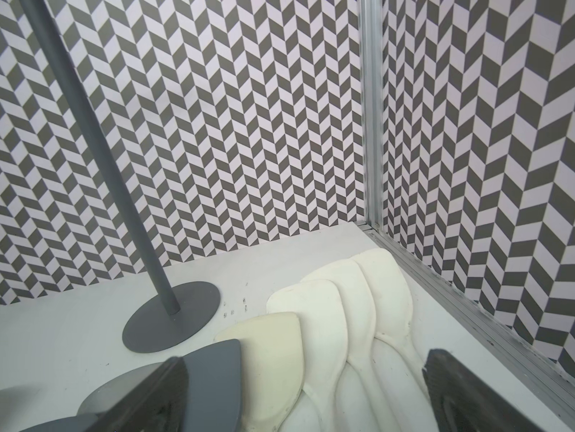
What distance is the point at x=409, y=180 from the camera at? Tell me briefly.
Depth: 49.0 centimetres.
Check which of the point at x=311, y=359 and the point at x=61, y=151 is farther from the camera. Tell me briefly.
The point at x=61, y=151 is further away.
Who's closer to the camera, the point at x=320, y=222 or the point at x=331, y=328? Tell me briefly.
The point at x=331, y=328 is closer to the camera.
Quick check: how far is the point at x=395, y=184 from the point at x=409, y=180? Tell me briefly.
About 4.7 centimetres, straight-line.
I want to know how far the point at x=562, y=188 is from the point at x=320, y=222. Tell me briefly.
Best guess: 43.0 centimetres.
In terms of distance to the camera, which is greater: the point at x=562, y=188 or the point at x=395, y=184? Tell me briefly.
The point at x=395, y=184 is more distant.
